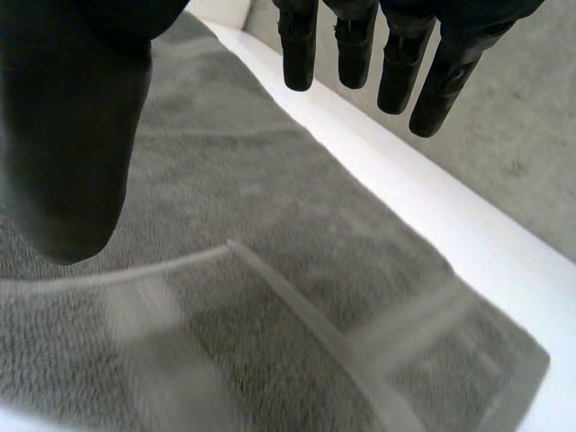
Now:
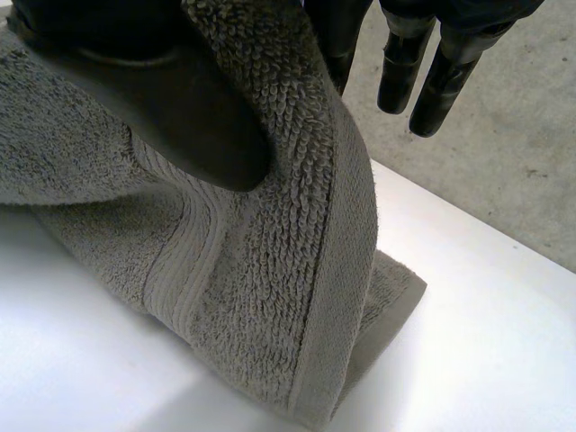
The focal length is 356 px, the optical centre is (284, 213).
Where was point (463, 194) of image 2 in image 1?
[573, 243]
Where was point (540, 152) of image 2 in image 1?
out of view
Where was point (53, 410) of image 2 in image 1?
out of view
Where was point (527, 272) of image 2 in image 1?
out of view
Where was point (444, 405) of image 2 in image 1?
out of view
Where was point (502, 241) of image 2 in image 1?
out of view
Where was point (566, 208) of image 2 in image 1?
out of view
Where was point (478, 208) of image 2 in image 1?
out of view
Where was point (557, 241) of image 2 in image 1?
out of view
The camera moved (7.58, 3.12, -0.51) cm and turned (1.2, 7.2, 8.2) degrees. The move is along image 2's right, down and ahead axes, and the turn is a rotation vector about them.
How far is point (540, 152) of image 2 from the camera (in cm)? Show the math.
Match in image 1: out of view, so can't triangulate
Estimated depth ≈ 54.3 cm
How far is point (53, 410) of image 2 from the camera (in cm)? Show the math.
Match in image 1: out of view, so can't triangulate
Estimated depth ≈ 21.0 cm
